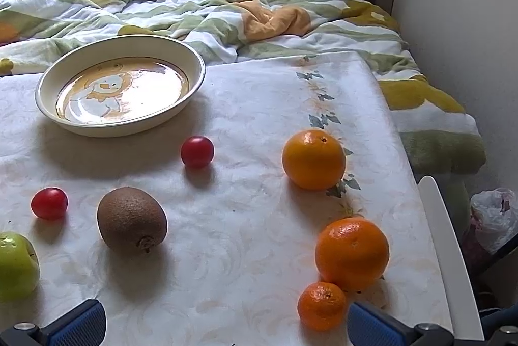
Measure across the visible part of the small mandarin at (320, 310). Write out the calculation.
True size ≈ 3.5 cm
Edge pixels: (315, 331), (328, 282)
Apparent size = sqrt((328 - 315)^2 + (331 - 282)^2) = 51 px
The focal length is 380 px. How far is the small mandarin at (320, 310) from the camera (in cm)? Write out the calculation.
Depth = focal length * true size / apparent size = 380 * 3.5 / 51 = 26.1 cm
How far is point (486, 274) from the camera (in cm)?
75.3
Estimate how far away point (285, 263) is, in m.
0.30
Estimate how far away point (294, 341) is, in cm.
25.6
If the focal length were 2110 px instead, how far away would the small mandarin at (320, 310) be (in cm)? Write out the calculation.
Depth = focal length * true size / apparent size = 2110 * 3.5 / 51 = 144.8 cm
